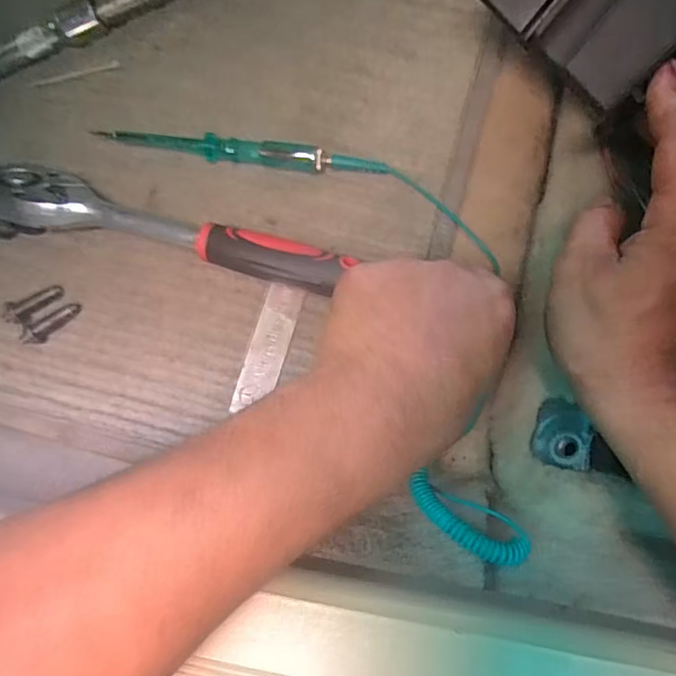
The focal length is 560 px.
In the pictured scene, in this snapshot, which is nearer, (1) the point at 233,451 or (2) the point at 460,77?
(1) the point at 233,451

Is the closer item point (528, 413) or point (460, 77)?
point (528, 413)

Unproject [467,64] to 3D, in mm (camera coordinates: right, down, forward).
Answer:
(83, -169, 364)

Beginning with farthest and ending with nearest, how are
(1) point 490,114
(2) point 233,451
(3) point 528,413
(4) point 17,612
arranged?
(1) point 490,114
(3) point 528,413
(2) point 233,451
(4) point 17,612

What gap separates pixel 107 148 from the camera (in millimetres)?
391

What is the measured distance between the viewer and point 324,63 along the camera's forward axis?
38.2 centimetres

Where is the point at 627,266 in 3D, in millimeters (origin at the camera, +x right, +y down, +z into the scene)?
(127, -31, 236)

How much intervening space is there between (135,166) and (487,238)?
226mm

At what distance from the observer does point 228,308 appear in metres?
0.367

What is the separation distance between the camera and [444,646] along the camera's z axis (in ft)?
0.697

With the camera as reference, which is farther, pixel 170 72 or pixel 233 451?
pixel 170 72

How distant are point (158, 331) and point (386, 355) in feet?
0.626

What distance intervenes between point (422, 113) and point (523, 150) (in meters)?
0.067

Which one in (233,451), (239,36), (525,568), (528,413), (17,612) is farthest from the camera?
(239,36)

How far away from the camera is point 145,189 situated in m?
0.385

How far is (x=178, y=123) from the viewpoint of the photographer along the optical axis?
0.394 metres

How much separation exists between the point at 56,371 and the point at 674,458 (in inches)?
14.29

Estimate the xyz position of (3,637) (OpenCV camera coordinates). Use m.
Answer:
(-0.096, 0.088, 0.168)

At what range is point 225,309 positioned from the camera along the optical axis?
1.205ft

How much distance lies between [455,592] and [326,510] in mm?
83

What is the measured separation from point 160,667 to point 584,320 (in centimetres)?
21.8

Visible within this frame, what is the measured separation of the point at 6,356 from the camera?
39.6 centimetres

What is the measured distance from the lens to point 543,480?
30.5cm
